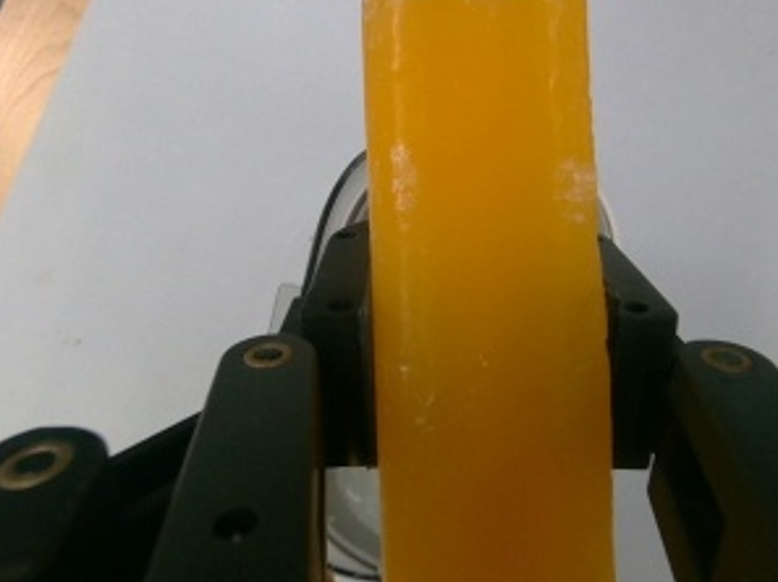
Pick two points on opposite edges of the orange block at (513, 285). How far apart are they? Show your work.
Real span: about 3.3 cm
Opposite edges: (370, 290), (601, 282)
Span in pixels = sqrt((601 - 370)^2 + (290 - 282)^2) = 231 px
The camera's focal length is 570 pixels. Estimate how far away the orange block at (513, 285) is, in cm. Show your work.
Depth = focal length * real span / span in pixels = 570 * 3.3 / 231 = 8.1 cm
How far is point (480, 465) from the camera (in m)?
0.08
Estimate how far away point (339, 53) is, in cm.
23.1
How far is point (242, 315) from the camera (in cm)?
21.8
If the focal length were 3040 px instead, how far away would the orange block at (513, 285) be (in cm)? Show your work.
Depth = focal length * real span / span in pixels = 3040 * 3.3 / 231 = 43.4 cm
